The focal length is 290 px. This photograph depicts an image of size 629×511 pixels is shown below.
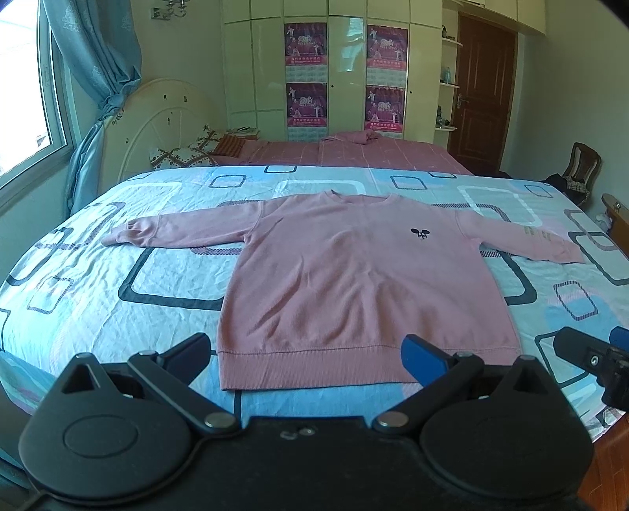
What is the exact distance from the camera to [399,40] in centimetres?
199.3

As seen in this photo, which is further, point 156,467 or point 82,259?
point 82,259

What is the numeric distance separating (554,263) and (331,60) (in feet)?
8.357

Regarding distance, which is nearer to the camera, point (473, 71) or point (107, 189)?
point (107, 189)

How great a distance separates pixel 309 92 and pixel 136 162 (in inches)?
71.93

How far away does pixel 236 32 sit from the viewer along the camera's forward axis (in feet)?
6.582

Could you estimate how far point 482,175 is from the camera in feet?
9.782

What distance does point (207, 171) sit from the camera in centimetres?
94.2

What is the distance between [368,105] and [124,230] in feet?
8.346

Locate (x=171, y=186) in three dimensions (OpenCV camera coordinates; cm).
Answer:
(-43.7, -25.7, 84.2)

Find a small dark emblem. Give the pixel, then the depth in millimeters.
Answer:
[420,234], 613 millimeters

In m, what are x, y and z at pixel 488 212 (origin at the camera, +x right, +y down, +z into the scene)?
(0.512, -0.154, 0.708)

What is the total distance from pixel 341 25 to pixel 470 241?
2.517 meters

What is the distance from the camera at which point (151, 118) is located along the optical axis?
1.320 m

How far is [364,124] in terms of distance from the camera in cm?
256.7

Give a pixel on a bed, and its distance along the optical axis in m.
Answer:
(117, 275), 0.497 m

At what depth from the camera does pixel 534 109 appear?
7.257 ft

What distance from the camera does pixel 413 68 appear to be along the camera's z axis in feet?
7.087

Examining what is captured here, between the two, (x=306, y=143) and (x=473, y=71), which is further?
(x=473, y=71)
